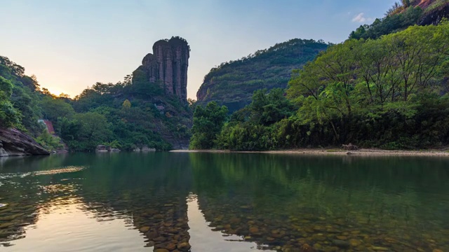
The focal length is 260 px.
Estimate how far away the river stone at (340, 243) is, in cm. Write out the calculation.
Edges: (332, 241), (349, 245)
True size ≈ 31.7 cm
Apparent size = √((349 - 332)² + (245 - 241)²) = 17 px
Distance from the camera = focal length × true size / apparent size = 260 × 31.7 / 17 = 484.8 cm
